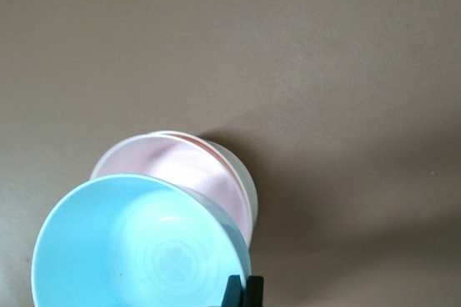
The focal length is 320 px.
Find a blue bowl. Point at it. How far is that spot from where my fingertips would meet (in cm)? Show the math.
Where the fingertips would meet: pixel (247, 295), depth ≈ 16.4 cm
Blue bowl: pixel (136, 248), depth ≈ 19.8 cm
Ahead = object depth - fingertip depth = 19.8 - 16.4 = 3.4 cm
Right of the fingertips ≈ -7.1 cm
Down from the fingertips ≈ -1.7 cm
Straight-line distance = sqrt(ahead^2 + right^2 + down^2) = sqrt(3.4^2 + (-7.1)^2 + (-1.7)^2) = 8.1 cm
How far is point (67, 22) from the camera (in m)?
0.281
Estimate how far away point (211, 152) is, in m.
0.238
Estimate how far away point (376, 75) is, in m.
0.215
